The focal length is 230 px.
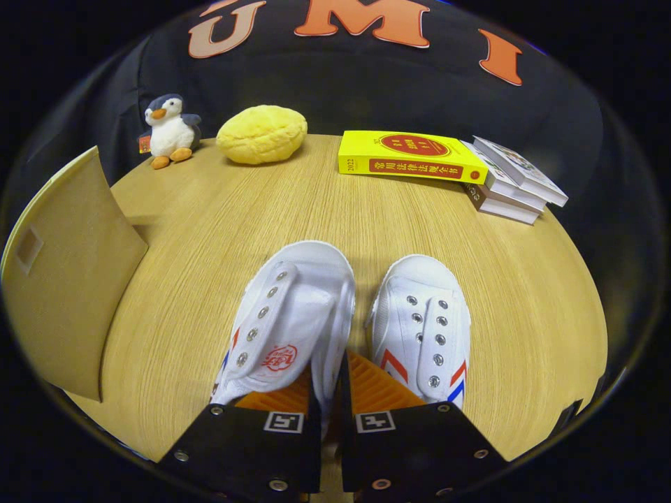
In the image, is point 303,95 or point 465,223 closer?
point 465,223

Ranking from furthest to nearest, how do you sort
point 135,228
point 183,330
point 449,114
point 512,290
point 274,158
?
point 449,114 → point 274,158 → point 135,228 → point 512,290 → point 183,330

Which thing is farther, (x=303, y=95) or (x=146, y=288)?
(x=303, y=95)

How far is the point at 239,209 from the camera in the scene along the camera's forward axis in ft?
0.955

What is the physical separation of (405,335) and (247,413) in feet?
0.380

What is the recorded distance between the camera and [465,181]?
366 mm

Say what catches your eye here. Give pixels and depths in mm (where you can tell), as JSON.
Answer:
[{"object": "table", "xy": [308, 202], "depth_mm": 305}, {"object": "yellow cushion", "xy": [261, 133], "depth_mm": 317}, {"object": "yellow book", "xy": [409, 155], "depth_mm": 330}, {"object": "box", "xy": [70, 279]}, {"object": "toy penguin", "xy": [172, 130], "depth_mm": 346}]

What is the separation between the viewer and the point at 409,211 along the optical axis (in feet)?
0.994

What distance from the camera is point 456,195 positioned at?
0.350m

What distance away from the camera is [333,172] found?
1.200ft

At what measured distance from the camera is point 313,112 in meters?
0.525

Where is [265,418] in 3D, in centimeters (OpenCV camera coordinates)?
(-2.7, 7.5, 6.3)

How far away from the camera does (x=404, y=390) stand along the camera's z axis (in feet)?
0.300

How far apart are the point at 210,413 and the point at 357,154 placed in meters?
0.386

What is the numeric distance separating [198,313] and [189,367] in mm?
62

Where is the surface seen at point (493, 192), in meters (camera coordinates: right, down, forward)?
(0.268, -0.118, 0.312)

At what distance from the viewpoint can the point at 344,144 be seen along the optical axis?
37.3 centimetres

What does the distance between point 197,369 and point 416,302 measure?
197 mm
